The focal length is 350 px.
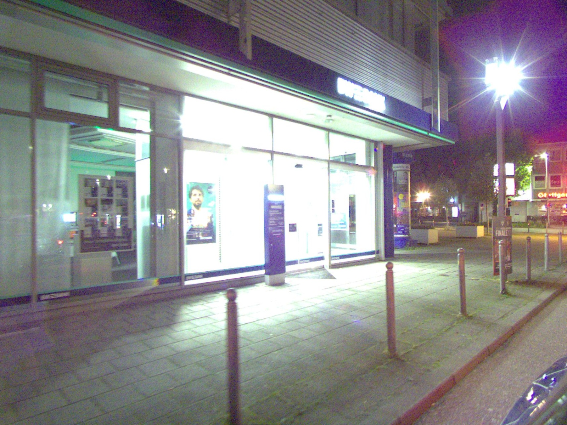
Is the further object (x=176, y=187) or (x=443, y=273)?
(x=443, y=273)

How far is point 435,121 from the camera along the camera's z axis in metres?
9.51

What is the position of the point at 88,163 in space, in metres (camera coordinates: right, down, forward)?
(-7.08, -1.71, 12.30)

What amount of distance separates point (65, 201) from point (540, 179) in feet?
184

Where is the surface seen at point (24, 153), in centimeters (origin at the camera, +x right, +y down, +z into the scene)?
(-371, -81, 480)

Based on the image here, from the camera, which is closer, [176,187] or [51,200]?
[51,200]

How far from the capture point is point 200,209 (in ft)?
22.3

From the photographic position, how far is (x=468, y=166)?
48.0 metres

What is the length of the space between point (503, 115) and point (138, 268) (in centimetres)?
821

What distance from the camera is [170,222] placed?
6027mm

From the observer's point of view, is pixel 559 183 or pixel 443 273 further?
pixel 559 183

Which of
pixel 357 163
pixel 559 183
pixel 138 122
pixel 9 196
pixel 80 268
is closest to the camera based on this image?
pixel 9 196

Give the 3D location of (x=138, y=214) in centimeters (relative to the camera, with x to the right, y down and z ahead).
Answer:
(-293, 4, 693)

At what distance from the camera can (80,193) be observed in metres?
5.27

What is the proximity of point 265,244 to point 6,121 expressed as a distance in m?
4.63

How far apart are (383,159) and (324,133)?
2292 millimetres

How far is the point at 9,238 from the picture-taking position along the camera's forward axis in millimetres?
4773

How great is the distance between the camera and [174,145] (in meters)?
6.10

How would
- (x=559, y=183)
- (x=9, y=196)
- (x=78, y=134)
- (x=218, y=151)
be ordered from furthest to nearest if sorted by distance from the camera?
(x=559, y=183), (x=78, y=134), (x=218, y=151), (x=9, y=196)

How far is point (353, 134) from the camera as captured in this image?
386 inches

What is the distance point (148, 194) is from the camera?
6.61 m

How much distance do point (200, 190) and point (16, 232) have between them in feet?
10.0

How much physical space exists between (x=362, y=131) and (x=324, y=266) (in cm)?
365
